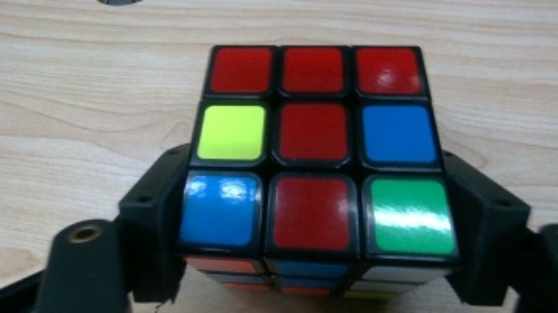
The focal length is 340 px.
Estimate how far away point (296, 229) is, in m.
0.065
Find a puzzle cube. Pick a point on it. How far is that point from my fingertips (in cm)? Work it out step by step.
Where the fingertips would meet: at (297, 170), depth ≈ 11.2 cm
Puzzle cube: at (312, 154), depth ≈ 7.2 cm
Forward = object depth - fingertip depth = 7.2 - 11.2 = -4.0 cm
Right of the fingertips ≈ 0.0 cm
Down from the fingertips ≈ -0.6 cm
Straight-line distance = √(forward² + right² + down²) = √((-4.0)² + 0.0² + (-0.6)²) = 4.0 cm
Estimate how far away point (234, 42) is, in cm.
17.2
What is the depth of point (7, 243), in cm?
12.8
